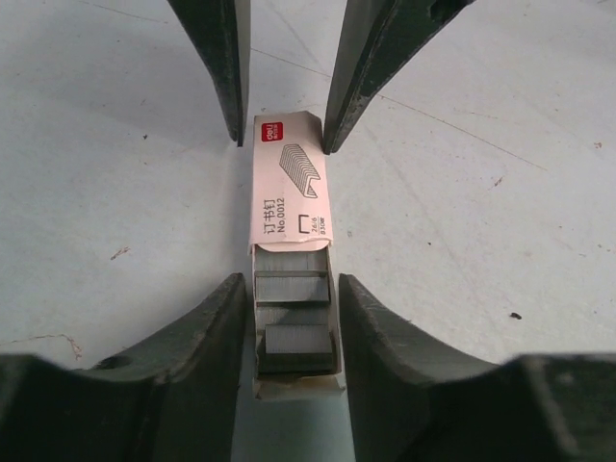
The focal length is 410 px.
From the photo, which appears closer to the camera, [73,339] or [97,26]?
[73,339]

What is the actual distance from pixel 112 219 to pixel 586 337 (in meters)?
0.192

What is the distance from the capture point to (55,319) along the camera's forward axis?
0.140 meters

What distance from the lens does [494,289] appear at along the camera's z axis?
0.168 meters

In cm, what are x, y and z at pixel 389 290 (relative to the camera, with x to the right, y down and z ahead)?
(3.1, 2.3, 16.2)

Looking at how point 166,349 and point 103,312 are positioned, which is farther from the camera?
point 103,312

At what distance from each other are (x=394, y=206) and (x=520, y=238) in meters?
0.056

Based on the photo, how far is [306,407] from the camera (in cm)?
14.0

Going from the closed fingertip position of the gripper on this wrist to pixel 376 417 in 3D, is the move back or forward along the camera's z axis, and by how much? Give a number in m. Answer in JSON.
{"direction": "back", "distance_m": 0.074}

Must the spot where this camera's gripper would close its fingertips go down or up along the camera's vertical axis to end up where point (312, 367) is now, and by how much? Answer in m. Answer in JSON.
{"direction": "down", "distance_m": 0.026}

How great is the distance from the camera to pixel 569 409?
0.032 m

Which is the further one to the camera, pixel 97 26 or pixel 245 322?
pixel 97 26

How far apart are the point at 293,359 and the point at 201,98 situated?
0.123 meters

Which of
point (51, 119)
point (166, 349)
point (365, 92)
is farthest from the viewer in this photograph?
point (51, 119)

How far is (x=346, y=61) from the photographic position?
0.131 metres

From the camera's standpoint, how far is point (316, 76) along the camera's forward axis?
0.202 m

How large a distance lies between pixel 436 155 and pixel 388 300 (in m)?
0.075

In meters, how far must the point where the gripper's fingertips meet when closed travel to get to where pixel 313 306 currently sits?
0.012

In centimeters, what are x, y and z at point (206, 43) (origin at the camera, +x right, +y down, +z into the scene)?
(-2.8, -5.1, 11.1)

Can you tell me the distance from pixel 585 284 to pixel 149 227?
0.180 m

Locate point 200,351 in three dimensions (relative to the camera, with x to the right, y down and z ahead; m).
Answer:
(-0.021, 0.023, 0.079)

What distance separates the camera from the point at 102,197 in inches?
6.35

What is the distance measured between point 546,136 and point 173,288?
0.619 feet

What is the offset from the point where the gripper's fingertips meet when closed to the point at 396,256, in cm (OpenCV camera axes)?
(4.2, -0.8, 1.9)

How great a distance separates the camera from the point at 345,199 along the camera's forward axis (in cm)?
17.6

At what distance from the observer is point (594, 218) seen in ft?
0.622

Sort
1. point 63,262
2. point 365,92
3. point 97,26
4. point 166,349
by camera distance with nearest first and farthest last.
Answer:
point 166,349 → point 365,92 → point 63,262 → point 97,26
